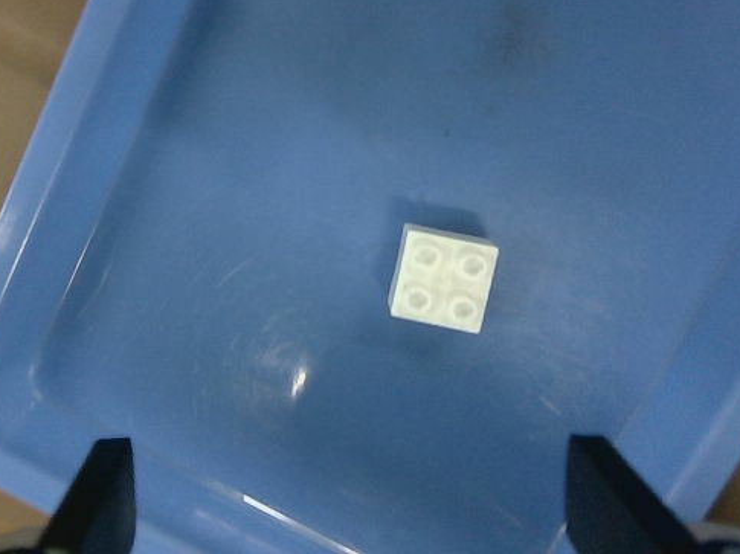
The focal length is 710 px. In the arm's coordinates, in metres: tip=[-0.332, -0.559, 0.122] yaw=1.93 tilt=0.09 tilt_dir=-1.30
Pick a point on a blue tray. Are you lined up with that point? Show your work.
Blue tray: pixel (496, 31)
Where the gripper would land: (357, 305)
Gap right in the picture ≈ 0.051 m
Gap up in the picture ≈ 0.106 m
Picture right, in the arm's axes = (cos(yaw), sin(yaw)) = (cos(1.93), sin(1.93)) = (-0.352, 0.936)
Picture up, in the arm's axes = (-sin(yaw), cos(yaw)) = (-0.936, -0.352)
Move = gap right × picture right + gap up × picture up = 0.051 × (-0.352, 0.936) + 0.106 × (-0.936, -0.352) = (-0.117, 0.010) m
Target = tip + move = (-0.332, -0.559) + (-0.117, 0.010) = (-0.449, -0.549) m
Length of the move = √((-0.117)² + 0.010²) = 0.117 m
Lined up (within 0.02 m)? 0.117 ≥ 0.02, so no
